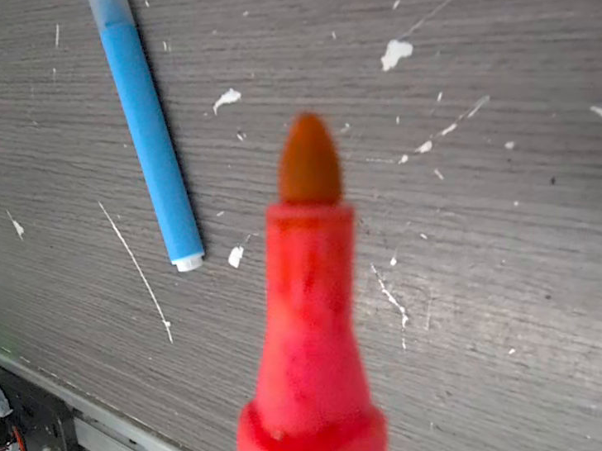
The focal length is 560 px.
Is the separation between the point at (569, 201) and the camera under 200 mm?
Yes
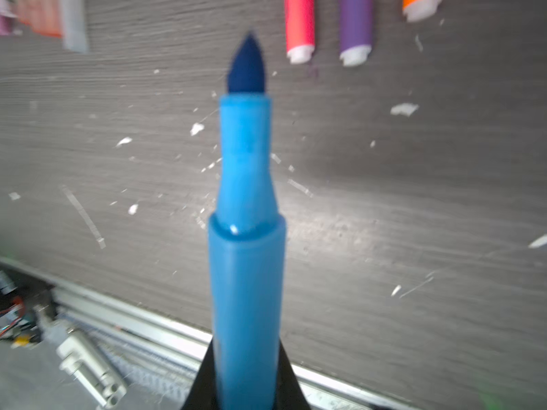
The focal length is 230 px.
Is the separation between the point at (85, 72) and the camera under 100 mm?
No
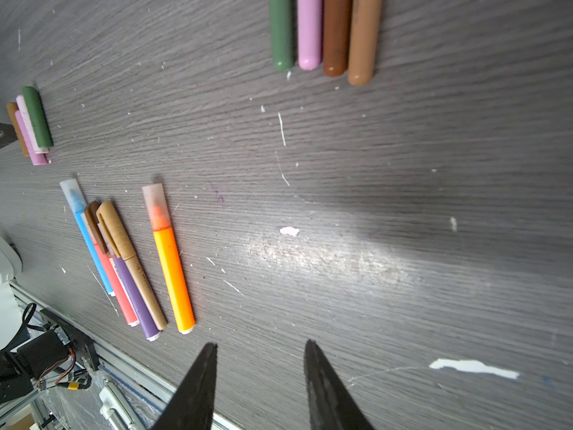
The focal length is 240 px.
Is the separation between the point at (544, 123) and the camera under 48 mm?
No
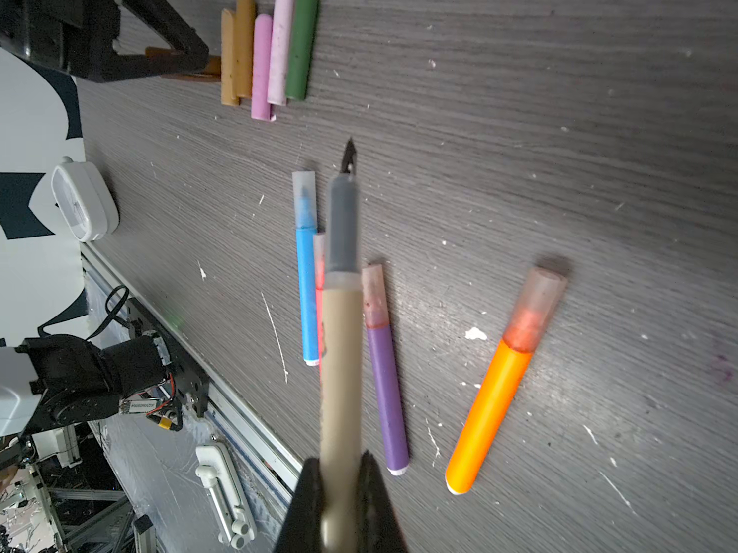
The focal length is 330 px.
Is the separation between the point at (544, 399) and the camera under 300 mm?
Yes
